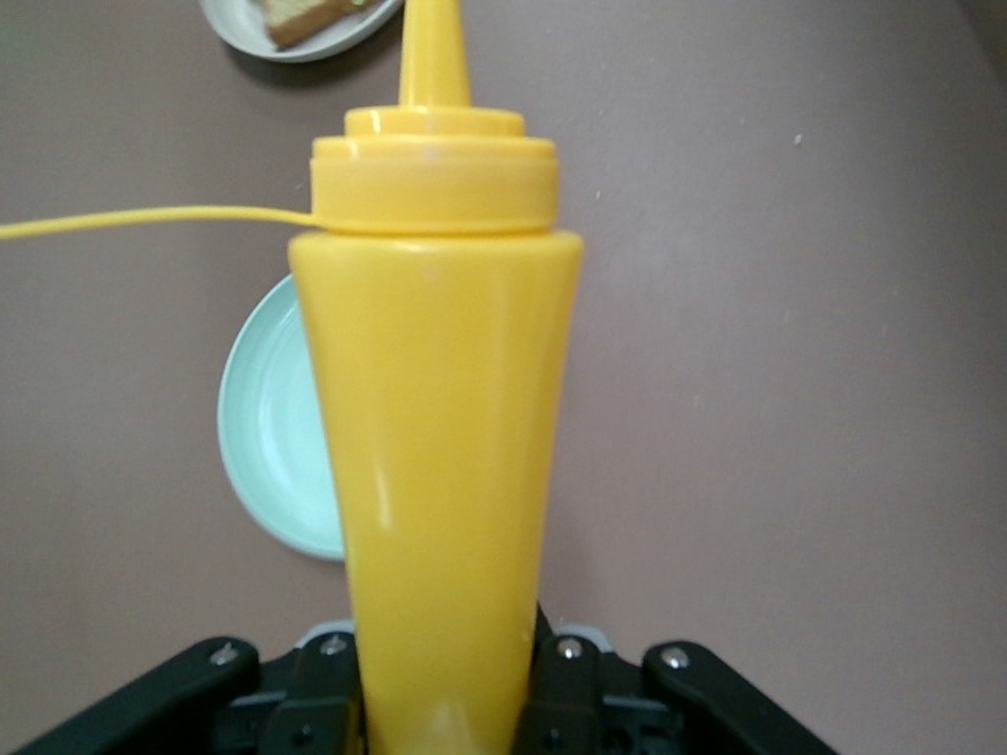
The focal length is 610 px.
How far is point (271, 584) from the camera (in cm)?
39.9
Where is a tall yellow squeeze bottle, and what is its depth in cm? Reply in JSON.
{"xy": [435, 282], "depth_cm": 6.9}
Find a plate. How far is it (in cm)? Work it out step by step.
Position in the image: (271, 431)
Edge pixels: (248, 317), (292, 545)
Size in the image = √((292 − 248)² + (545 − 317)²) = 232 px
Real size ≈ 15.7 cm
Depth = focal length × real size / size in the image = 610 × 15.7 / 232 = 41.3 cm
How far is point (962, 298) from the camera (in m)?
0.34
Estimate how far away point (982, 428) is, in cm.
32.1
